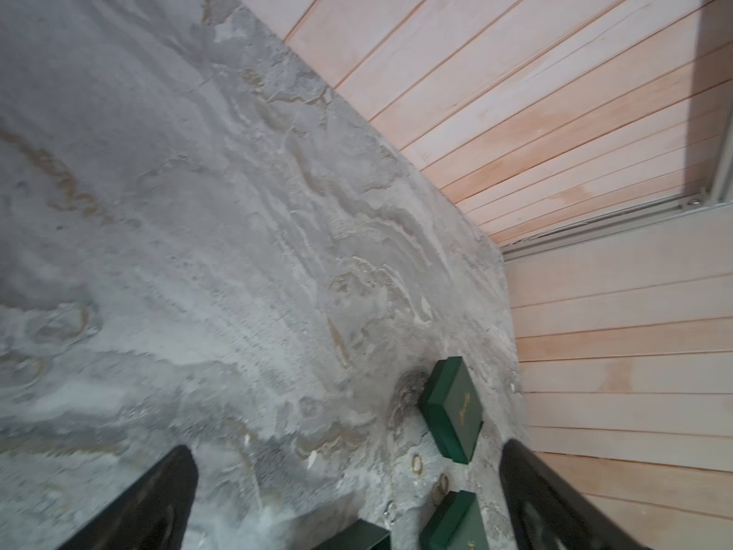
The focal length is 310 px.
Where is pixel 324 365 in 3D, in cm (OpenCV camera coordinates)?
(-3.8, 7.4, 26.8)

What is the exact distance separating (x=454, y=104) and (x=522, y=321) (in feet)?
1.771

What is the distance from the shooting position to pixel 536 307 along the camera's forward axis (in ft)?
2.497

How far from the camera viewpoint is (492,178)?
0.562 metres

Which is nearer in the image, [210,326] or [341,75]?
[210,326]

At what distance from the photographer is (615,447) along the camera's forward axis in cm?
63.6

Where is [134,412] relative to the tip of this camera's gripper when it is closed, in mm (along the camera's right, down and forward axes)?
(-119, 17, 63)

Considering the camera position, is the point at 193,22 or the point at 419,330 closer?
the point at 193,22

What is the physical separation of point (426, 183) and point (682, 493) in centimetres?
68.3

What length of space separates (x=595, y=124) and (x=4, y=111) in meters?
0.621

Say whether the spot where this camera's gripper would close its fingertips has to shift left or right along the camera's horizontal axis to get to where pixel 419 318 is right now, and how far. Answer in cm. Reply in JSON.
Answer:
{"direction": "right", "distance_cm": 7.5}

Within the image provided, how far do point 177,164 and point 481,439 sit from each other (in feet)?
1.695

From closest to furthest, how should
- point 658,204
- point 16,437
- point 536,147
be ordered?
1. point 16,437
2. point 536,147
3. point 658,204

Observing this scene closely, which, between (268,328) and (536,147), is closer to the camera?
(268,328)

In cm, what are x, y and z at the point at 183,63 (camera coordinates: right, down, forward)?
(-13.5, -14.6, 22.2)

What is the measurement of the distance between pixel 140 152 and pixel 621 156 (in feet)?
2.195

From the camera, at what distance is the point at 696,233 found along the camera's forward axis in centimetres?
63.0

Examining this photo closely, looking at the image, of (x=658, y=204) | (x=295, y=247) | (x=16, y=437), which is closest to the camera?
(x=16, y=437)

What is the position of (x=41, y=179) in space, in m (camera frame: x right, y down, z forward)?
(-0.166, -0.045, 0.147)

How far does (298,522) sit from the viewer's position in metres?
0.218

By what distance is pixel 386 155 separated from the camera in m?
0.433

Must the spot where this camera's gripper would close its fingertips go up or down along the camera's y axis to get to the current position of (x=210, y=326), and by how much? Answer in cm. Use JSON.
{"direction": "up", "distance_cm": 2.0}

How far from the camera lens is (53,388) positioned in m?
0.135

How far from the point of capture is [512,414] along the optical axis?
617 mm

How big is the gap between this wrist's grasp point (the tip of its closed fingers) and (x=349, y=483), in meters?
0.204

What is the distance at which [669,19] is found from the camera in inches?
14.03

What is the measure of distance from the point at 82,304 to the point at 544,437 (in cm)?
84.0
